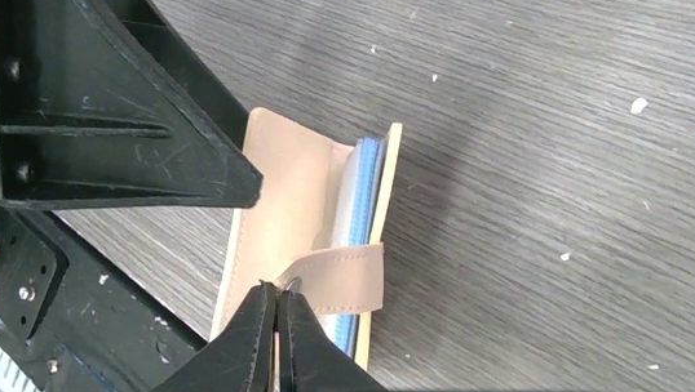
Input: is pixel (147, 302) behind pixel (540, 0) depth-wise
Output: yes
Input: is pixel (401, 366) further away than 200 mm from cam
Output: yes
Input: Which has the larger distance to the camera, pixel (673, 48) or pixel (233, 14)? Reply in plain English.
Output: That would be pixel (233, 14).
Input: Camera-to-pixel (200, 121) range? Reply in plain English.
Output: I'd estimate 172 mm.
